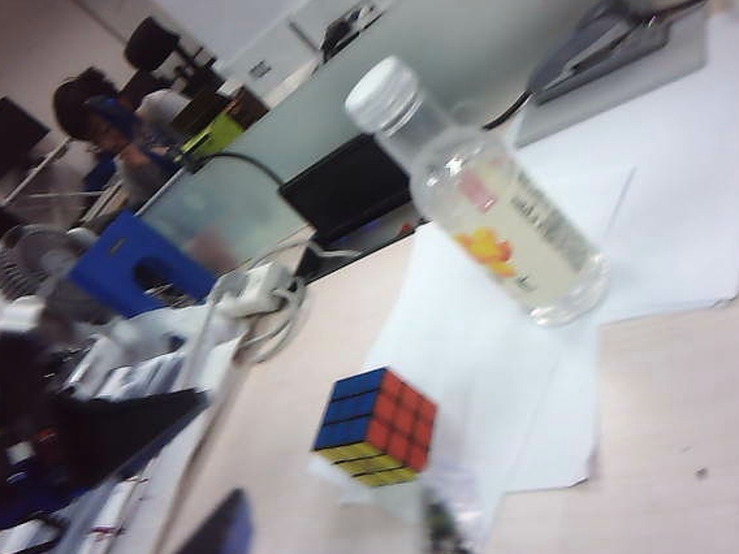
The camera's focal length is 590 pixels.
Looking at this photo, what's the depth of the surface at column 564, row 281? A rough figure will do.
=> around 15 in
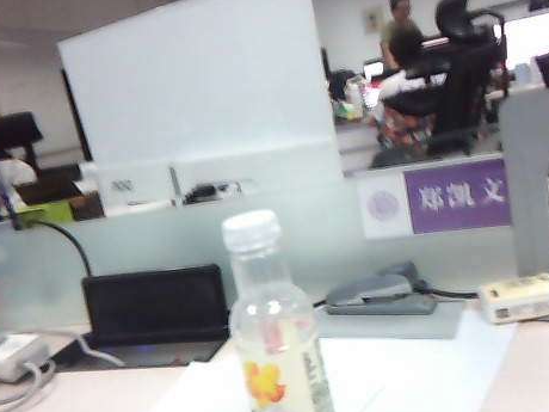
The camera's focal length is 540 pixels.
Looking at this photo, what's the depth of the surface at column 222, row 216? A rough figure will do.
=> around 29 in
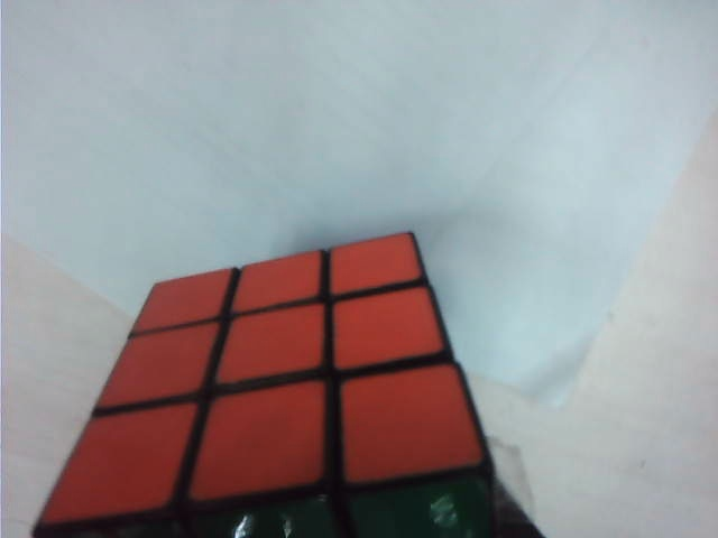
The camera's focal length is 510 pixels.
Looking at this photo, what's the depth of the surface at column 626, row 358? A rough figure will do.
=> around 5 in
